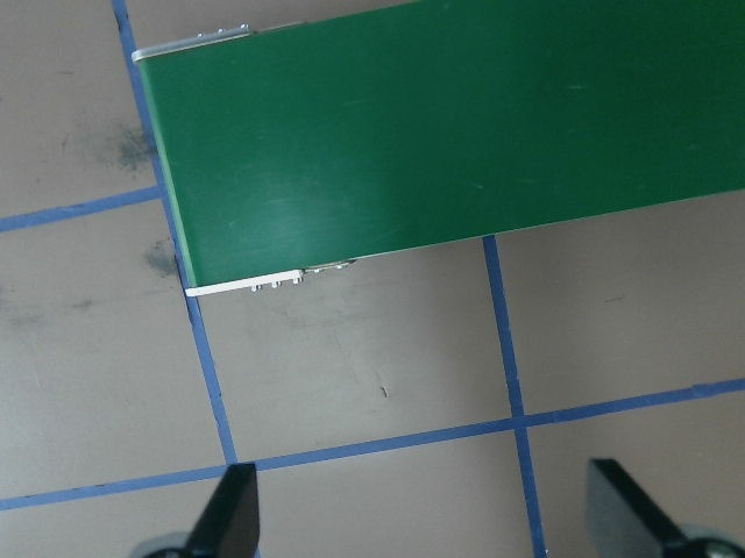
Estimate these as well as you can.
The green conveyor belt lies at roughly 13.3 inches from the camera.
